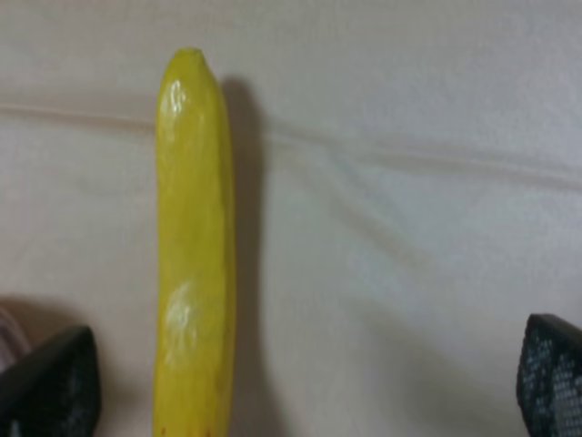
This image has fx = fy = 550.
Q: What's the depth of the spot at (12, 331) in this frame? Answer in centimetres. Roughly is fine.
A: Approximately 26 cm.
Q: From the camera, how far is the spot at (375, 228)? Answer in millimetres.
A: Approximately 291 mm.
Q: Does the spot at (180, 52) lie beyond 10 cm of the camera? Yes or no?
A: Yes.
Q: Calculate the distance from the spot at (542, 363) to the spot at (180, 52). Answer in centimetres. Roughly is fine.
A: Approximately 20 cm.
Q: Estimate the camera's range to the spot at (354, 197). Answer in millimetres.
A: Approximately 291 mm.
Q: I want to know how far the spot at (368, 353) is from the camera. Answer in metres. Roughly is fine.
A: Approximately 0.29 m.
